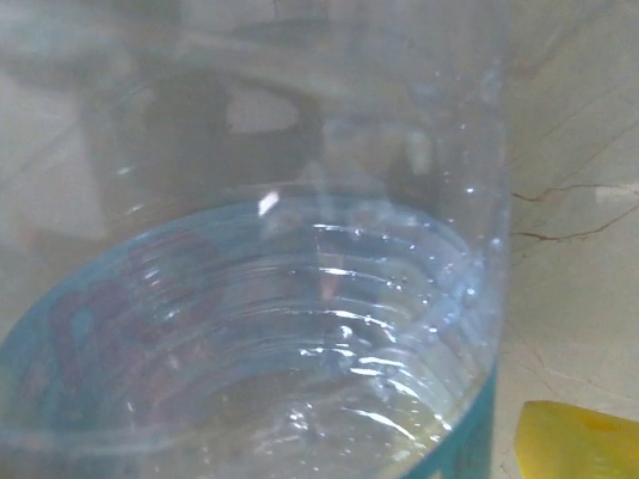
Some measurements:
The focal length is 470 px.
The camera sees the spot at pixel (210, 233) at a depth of 9.9 cm.
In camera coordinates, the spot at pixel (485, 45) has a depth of 8.0 cm.
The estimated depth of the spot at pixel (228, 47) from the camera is 8.4 cm.
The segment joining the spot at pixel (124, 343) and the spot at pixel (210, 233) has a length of 3.1 cm.
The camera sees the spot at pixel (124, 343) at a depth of 10.0 cm.
